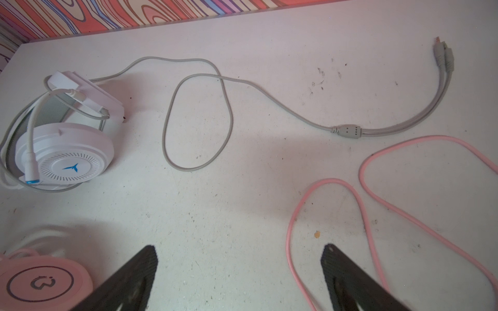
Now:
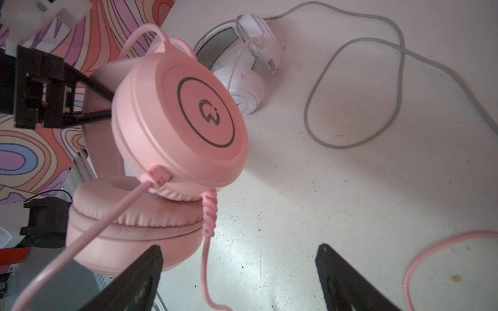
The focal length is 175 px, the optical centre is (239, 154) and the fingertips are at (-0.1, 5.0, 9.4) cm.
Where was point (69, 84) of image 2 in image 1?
out of view
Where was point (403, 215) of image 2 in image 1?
[266, 202]
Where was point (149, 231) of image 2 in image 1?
out of view
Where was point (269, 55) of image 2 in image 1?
[98, 105]
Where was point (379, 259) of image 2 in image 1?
[265, 255]
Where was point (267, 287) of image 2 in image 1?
out of view
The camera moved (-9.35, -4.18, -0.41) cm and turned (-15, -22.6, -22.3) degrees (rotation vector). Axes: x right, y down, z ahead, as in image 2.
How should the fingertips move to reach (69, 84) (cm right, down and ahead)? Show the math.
In image 1: out of view, so can't triangulate
Depth ≈ 19.3 cm
Right of the camera ≈ -18.7 cm
Down from the camera ≈ -7.3 cm
Offset = (right, down, depth) - fingertips = (-18.7, -7.3, 19.3) - (-0.1, 5.0, 9.4) = (-18.6, -12.3, 9.9) cm
If I closed now, would that point be between the fingertips? no
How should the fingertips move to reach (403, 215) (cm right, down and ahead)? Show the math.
In image 1: (266, 202)
Lens distortion: small
With the camera's turn undone = (266, 202) rotated by (15, 22.6, 22.3) degrees = (326, 180)
Shift in x = 326 - 403 = -77 px
Pixels from centre = 326 - 239 = 87 px
Depth = (focal length * move right - pixels from centre * move ahead) / shift = (175 * (-9.35) - 87 * (-0.41)) / (-77) = (-1636.25 - (-35.67)) / (-77) = -1600.58 / (-77) = 20.8 cm
Right of the camera ≈ 19.7 cm
Down from the camera ≈ 6.8 cm
Offset = (right, down, depth) - fingertips = (19.7, 6.8, 20.8) - (-0.1, 5.0, 9.4) = (19.8, 1.8, 11.4) cm
If I closed now, would that point be between the fingertips? no
